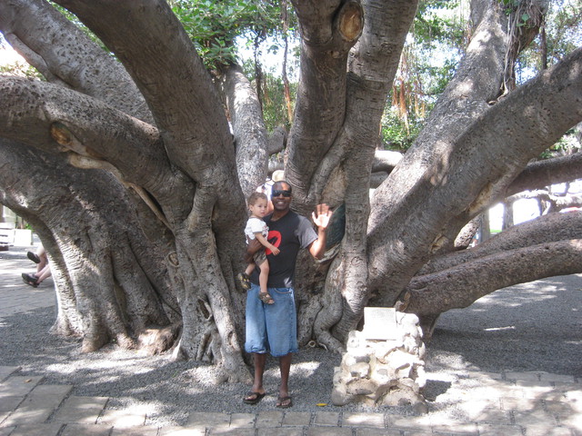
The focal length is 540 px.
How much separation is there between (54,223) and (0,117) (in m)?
2.12

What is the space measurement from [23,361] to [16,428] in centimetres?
156

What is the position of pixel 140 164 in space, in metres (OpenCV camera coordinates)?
(-1.13, -0.40, 4.01)

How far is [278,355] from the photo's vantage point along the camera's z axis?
13.2 ft

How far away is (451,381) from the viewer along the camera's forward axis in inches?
173

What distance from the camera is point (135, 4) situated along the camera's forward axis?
9.72ft

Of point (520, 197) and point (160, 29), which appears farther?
point (520, 197)

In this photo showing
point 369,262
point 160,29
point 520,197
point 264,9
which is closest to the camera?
point 160,29

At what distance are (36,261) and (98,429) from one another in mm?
7259

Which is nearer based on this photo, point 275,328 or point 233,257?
point 275,328

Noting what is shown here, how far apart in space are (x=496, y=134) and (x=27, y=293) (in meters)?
8.34

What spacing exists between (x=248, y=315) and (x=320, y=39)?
208 centimetres

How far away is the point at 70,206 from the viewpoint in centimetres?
527

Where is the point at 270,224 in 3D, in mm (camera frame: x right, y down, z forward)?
(-158, 53, 4137)

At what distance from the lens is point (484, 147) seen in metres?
3.97

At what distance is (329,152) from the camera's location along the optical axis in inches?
182

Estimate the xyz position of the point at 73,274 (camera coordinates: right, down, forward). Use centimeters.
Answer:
(-219, 57, 539)

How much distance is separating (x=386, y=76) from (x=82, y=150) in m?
2.33

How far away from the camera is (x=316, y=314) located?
5152mm

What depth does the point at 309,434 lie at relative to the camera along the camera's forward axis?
11.3 ft

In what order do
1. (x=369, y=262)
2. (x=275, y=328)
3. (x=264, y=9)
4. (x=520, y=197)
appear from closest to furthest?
(x=275, y=328), (x=369, y=262), (x=264, y=9), (x=520, y=197)

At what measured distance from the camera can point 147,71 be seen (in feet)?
11.1

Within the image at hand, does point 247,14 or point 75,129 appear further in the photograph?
point 247,14
